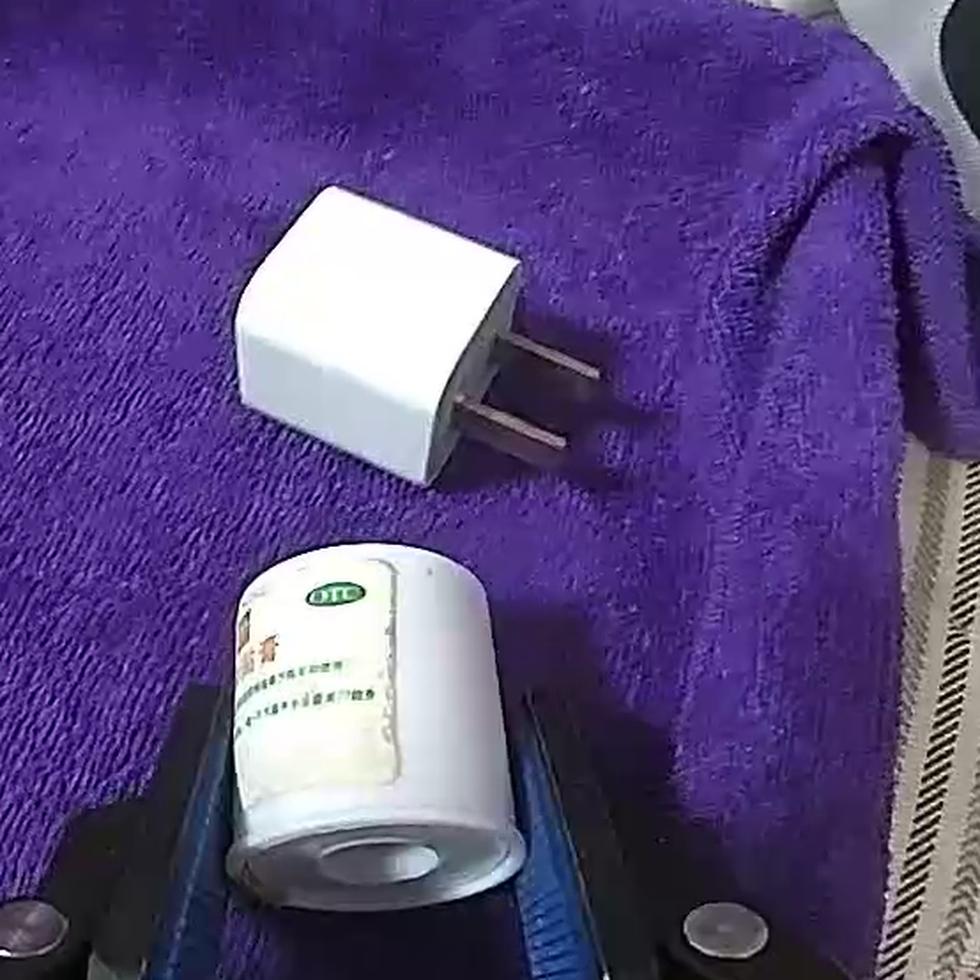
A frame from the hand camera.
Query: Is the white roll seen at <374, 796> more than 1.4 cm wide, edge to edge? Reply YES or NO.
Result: YES
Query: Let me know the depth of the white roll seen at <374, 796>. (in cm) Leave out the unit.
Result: 9.6
